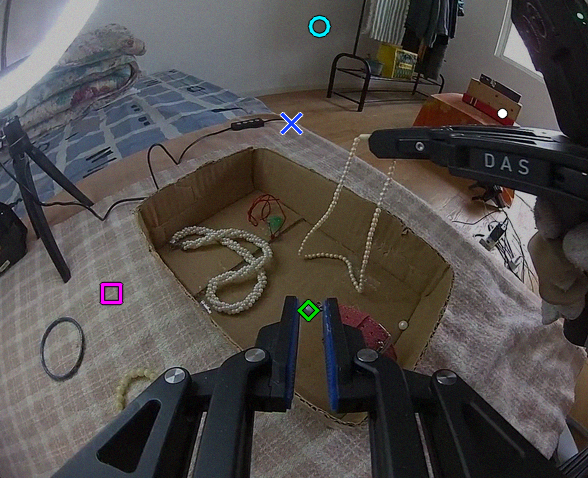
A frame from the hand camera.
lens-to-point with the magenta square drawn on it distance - 21.5 cm
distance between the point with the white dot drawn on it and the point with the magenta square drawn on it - 199.5 cm
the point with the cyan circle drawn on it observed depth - 145.3 cm
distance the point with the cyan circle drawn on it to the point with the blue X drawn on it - 163.9 cm
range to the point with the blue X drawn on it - 51.6 cm
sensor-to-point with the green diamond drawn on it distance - 11.8 cm
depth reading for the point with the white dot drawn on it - 113.2 cm
